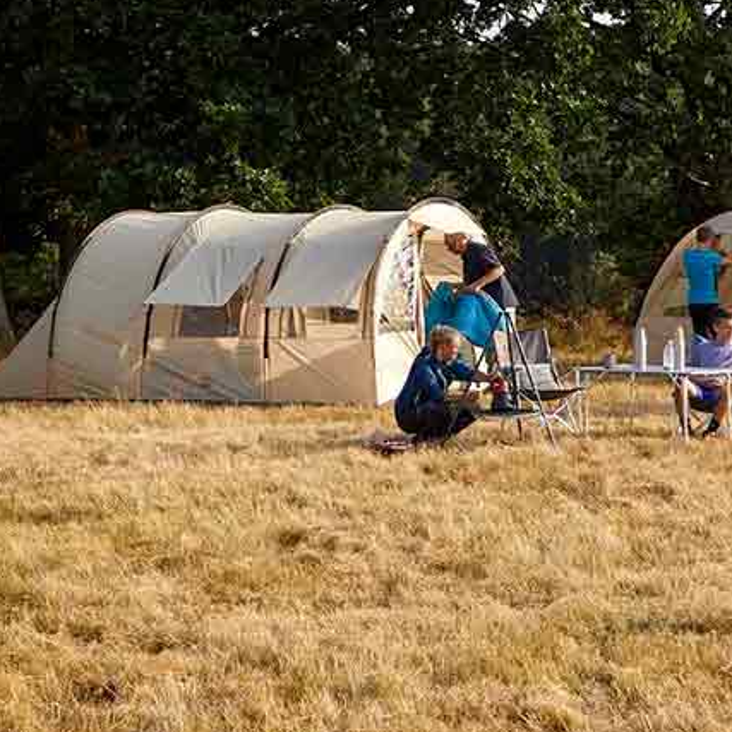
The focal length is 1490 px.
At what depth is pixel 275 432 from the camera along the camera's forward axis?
12.2m

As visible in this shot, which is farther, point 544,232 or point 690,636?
point 544,232

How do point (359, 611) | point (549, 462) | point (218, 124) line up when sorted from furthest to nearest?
point (218, 124), point (549, 462), point (359, 611)

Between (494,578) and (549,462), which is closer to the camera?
(494,578)

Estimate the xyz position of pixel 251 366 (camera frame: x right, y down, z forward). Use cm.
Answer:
(-109, 0, 1453)

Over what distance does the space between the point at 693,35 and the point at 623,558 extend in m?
14.0

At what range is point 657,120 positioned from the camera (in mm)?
20285

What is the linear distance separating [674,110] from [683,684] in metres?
15.8

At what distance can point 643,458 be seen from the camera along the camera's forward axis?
407 inches

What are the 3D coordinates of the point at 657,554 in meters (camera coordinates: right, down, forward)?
(1.44, 0.93, 7.25)

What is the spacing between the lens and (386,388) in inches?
556

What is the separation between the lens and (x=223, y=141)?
18211 millimetres

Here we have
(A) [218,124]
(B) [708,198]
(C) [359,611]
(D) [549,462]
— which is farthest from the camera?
(B) [708,198]

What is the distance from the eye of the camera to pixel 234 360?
1461cm

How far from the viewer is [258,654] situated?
565 cm

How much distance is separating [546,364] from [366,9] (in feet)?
31.1

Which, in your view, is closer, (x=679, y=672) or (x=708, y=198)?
(x=679, y=672)

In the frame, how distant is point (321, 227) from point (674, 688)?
9.97 m

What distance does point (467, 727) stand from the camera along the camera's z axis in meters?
4.71

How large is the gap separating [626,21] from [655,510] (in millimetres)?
12973

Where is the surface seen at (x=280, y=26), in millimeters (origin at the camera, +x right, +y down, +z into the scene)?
(-1086, -4384, 19570)

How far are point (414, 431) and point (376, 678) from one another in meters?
5.87

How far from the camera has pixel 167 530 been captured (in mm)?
7995
